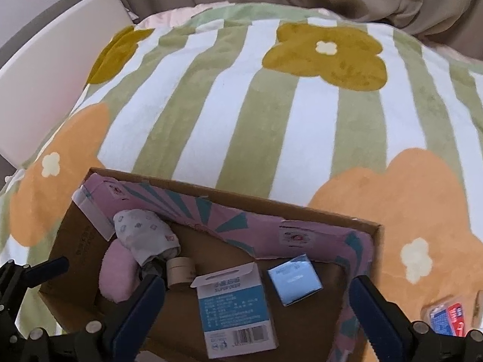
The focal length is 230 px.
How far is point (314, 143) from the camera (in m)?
0.270
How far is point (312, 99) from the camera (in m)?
0.294
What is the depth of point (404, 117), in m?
0.271
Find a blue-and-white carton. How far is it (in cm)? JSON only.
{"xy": [234, 312], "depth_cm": 19.1}
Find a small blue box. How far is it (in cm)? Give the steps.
Location: (295, 280)
Edge pixels: (275, 288), (314, 270)
Span in pixels = √((314 - 275)² + (288 - 270)²) = 43 px
Physical span ≈ 3.8 cm
Depth = focal length × physical span / span in pixels = 230 × 3.8 / 43 = 20.3 cm
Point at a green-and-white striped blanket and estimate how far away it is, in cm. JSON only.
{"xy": [295, 106], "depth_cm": 29.1}
